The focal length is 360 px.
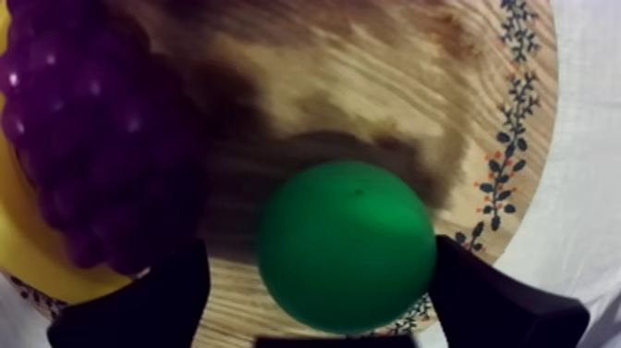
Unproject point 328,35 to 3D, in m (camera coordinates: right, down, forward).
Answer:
(0.007, -0.055, 0.132)

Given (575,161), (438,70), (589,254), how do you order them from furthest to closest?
1. (589,254)
2. (575,161)
3. (438,70)

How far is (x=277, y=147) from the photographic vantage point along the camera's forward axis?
149mm

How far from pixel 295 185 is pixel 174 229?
4.4 cm

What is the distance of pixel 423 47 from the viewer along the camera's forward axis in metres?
0.135

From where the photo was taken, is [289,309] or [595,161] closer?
[289,309]

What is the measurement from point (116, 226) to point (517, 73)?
6.77 inches

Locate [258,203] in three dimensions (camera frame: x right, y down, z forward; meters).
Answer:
(-0.023, 0.012, 0.159)

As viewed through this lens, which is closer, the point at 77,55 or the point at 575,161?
the point at 77,55

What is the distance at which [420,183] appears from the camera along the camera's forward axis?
161 mm

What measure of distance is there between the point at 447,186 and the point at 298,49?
9.2 cm

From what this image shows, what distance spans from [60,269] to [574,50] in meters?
0.280

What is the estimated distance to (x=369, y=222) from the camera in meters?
0.111

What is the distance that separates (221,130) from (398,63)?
0.256 feet

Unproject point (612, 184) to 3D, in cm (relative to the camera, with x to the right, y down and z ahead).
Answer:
(21.4, 0.5, 18.6)

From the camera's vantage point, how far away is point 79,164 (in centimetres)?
9.3

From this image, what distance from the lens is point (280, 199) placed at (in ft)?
0.403

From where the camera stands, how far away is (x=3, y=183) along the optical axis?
0.367 ft

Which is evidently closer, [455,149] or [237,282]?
[455,149]

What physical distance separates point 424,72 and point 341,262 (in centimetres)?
8.5

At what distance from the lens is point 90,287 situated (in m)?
0.140

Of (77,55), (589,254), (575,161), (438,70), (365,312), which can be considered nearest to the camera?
(77,55)

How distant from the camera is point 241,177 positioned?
0.153 metres
